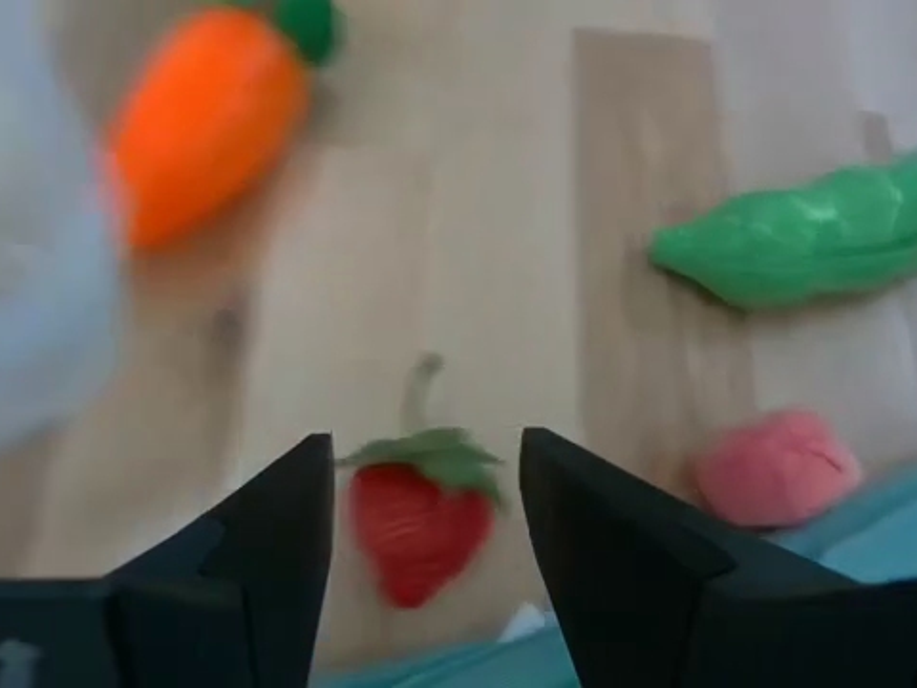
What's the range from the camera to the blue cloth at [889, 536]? Around 13.1 centimeters
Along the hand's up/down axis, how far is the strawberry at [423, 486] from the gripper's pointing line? Down: 1.5 centimeters
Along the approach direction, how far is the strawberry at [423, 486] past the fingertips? Around 1.4 centimeters
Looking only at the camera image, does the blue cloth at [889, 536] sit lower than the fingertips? Yes
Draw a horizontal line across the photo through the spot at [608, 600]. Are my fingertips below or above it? Above
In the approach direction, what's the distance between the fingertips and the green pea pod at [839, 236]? Around 5.4 centimeters
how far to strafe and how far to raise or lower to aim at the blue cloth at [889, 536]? Right: 10.1 centimeters, down: 2.6 centimeters
